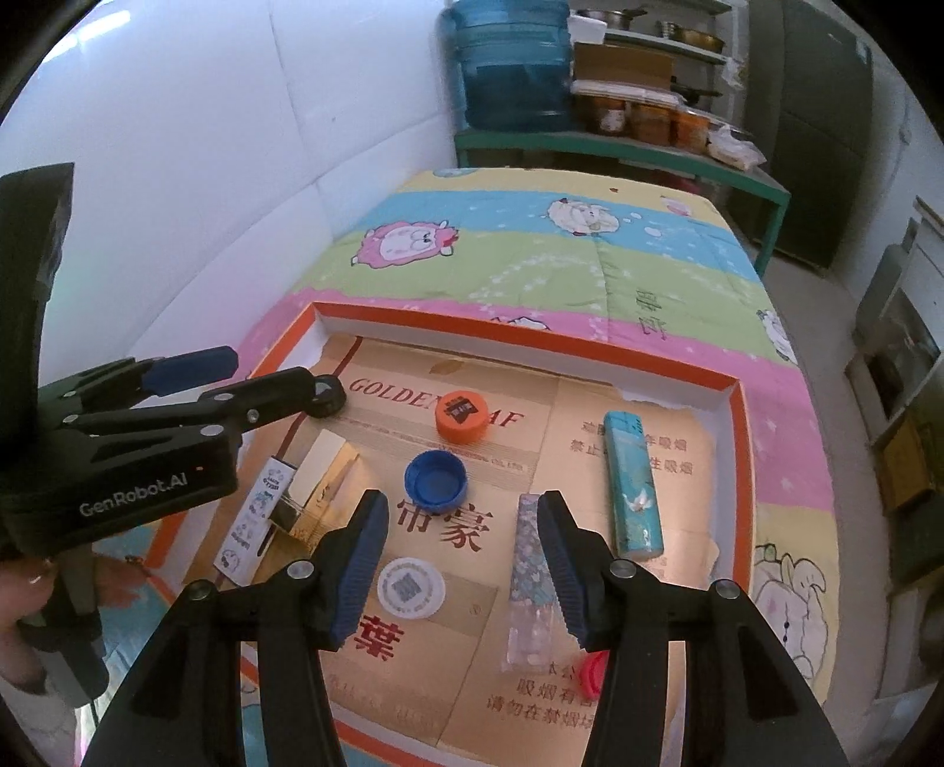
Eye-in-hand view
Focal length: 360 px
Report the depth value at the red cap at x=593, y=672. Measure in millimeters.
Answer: 119 mm
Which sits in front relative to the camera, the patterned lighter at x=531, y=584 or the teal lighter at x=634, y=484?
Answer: the patterned lighter
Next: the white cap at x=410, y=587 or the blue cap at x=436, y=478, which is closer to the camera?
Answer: the white cap
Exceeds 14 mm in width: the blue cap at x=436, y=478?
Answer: yep
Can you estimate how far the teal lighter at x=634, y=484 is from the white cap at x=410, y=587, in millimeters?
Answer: 117 mm
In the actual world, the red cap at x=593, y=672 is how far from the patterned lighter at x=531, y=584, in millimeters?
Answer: 54 mm
